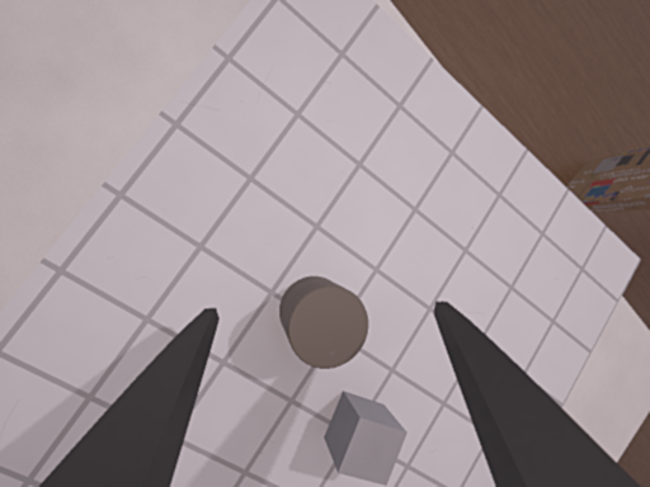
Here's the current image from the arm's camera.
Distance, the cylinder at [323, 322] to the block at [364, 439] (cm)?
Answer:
6.4 centimetres
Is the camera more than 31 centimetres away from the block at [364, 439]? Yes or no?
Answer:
no
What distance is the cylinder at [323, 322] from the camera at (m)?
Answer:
0.137 metres
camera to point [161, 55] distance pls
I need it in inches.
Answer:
6.0 inches
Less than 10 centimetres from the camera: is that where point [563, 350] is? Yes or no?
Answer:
no
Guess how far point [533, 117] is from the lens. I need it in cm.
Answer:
128.4 centimetres
